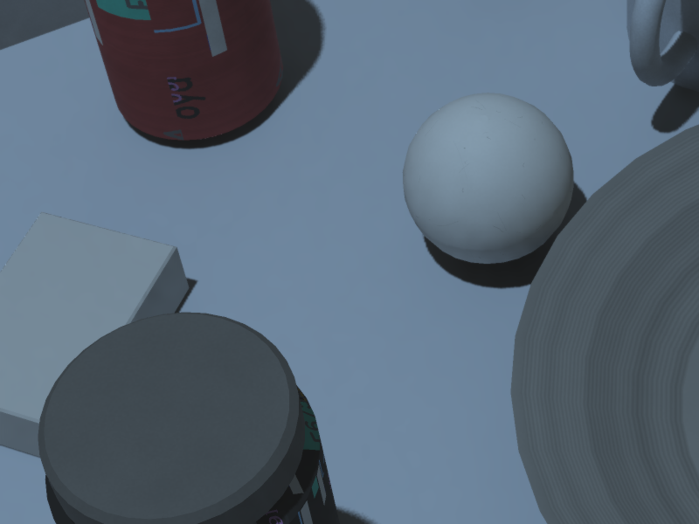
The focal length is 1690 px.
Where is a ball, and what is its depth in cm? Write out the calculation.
Position in the image: (487, 178)
Endpoints: (403, 178), (573, 178)
Apparent span = 573 - 403 = 170 px
Actual span ~ 5.5 cm
Distance from the camera = focal length * actual span / apparent span = 1690 * 5.5 / 170 = 54.7 cm
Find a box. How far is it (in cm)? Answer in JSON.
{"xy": [71, 307], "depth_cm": 55.3}
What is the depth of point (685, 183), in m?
0.565
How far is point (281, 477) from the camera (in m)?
0.400
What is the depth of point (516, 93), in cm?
62.6
